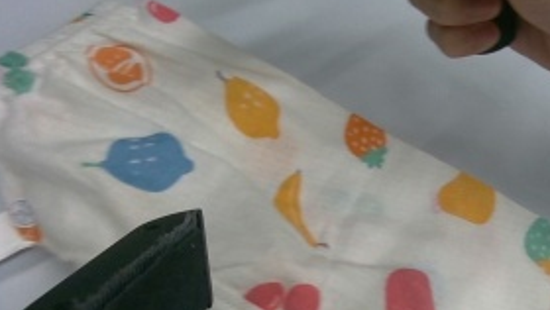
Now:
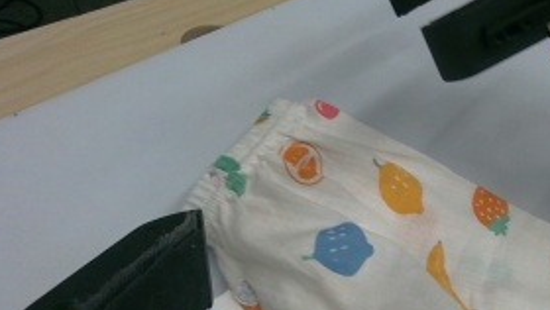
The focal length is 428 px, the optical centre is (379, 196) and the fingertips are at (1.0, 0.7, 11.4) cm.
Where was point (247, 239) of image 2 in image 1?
[15, 143]
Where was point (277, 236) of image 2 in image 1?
[63, 143]
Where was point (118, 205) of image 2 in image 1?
out of view
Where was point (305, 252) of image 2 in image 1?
[90, 159]
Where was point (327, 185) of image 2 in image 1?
[151, 95]
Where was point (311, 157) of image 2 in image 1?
[135, 64]
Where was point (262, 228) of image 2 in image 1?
[45, 134]
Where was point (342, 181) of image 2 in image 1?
[178, 95]
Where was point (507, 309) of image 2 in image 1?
[366, 244]
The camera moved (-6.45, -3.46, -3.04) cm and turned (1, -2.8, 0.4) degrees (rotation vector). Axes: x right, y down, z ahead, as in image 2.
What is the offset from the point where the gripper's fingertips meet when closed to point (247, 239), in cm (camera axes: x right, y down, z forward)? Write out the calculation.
In image 1: (15, 143)
Lens distortion: small
Corrected for the turn = (15, 143) rotated by (-1, 2.8, -0.4) degrees = (50, 155)
Disparity in x = 50 - 247 = -197 px
Pixels from centre = 50 - 379 = -329 px
Depth = (focal length * move right - pixels from centre * move ahead) / disparity = (428 * (-6.45) - (-329) * (-3.04)) / (-197) = (-2760.6 - 1000.16) / (-197) = -3760.76 / (-197) = 19.1 cm
Right of the camera = (x - centre x) * depth / focal length = (247 - 379) * 19.1 / 428 = -5.9 cm
Down from the camera = (y - centre y) * depth / focal length = (239 - 196) * 19.1 / 428 = 1.9 cm
From the fingertips = (right, down, depth) - fingertips = (-5.9, 1.9, 19.1) - (1.0, 0.7, 11.4) = (-6.9, 1.2, 7.7) cm
Between the fingers? no
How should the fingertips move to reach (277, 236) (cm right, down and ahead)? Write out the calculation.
In image 1: (63, 143)
Lens distortion: small
Corrected for the turn = (63, 143) rotated by (-1, 2.8, -0.4) degrees = (94, 154)
Disparity in x = 94 - 277 = -183 px
Pixels from centre = 94 - 379 = -285 px
Depth = (focal length * move right - pixels from centre * move ahead) / disparity = (428 * (-6.45) - (-285) * (-3.04)) / (-183) = (-2760.6 - 866.4) / (-183) = -3627 / (-183) = 19.8 cm
Right of the camera = (x - centre x) * depth / focal length = (277 - 379) * 19.8 / 428 = -4.7 cm
Down from the camera = (y - centre y) * depth / focal length = (236 - 196) * 19.8 / 428 = 1.9 cm
From the fingertips = (right, down, depth) - fingertips = (-4.7, 1.9, 19.8) - (1.0, 0.7, 11.4) = (-5.7, 1.2, 8.4) cm
Between the fingers? no
